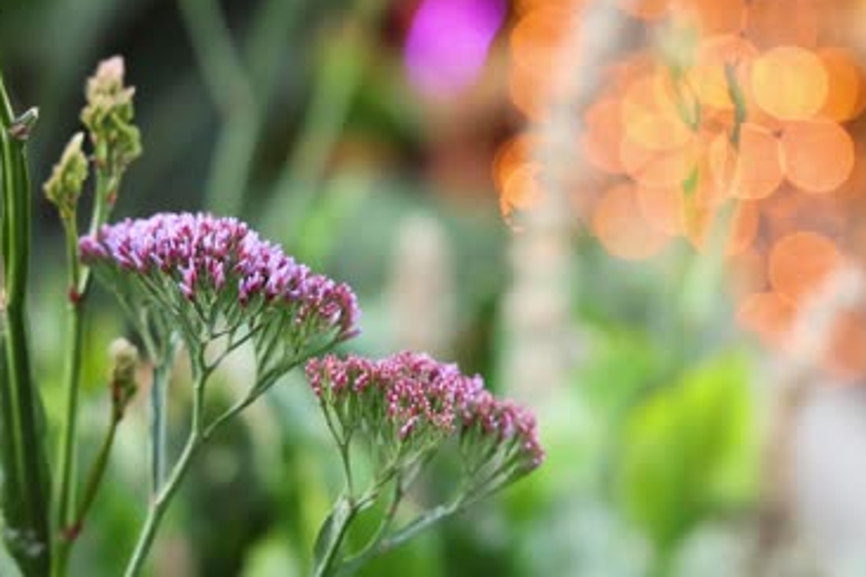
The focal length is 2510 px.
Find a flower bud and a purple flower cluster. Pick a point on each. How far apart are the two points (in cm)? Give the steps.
Flower bud: pixel (112, 119), depth ≈ 69.1 cm
Purple flower cluster: pixel (223, 266), depth ≈ 64.5 cm
Offset in the image plane ≈ 5.4 cm
Depth offset = 69.1 - 64.5 = 4.6 cm
Total distance = √(offset in the image plane² + depth offset²) = √(5.4² + 4.6²) = 7.1 cm
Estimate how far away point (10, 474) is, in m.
0.716
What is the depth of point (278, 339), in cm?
66.7
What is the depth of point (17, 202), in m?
0.651
